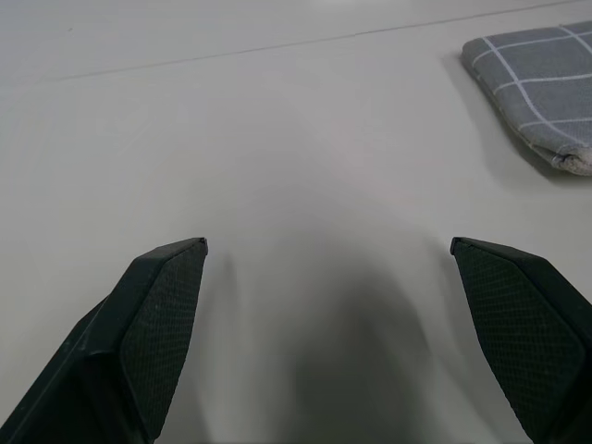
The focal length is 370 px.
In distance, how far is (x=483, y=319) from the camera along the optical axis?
0.282ft

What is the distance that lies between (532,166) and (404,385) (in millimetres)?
114

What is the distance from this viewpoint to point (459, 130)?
176 millimetres

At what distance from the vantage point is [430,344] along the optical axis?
109 millimetres

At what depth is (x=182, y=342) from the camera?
8.4cm

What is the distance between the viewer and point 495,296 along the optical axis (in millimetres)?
81

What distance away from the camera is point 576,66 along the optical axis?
182 millimetres

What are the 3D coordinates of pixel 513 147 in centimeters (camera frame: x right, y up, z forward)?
(10.0, 3.5, 16.6)

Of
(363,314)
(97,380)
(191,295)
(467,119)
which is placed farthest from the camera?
(467,119)

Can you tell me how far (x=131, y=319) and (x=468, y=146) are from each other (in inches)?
6.27

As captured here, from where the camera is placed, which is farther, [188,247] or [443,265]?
[443,265]

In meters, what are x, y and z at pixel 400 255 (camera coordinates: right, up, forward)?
(0.037, -0.012, 0.128)

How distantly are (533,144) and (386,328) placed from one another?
0.351 ft

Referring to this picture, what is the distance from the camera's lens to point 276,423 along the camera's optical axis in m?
0.098

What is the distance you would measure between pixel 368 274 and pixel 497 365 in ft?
0.171

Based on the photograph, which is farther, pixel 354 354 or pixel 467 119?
pixel 467 119

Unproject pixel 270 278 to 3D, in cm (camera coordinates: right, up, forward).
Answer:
(-0.9, -1.9, 12.5)

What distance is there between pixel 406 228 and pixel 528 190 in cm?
5.6

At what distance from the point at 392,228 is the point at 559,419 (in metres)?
0.081

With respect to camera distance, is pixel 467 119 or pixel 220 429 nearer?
pixel 220 429

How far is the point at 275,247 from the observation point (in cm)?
13.3

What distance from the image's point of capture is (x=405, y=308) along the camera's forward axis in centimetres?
11.7

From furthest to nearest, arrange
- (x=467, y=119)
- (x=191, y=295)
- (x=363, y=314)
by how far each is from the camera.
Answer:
(x=467, y=119) > (x=363, y=314) > (x=191, y=295)
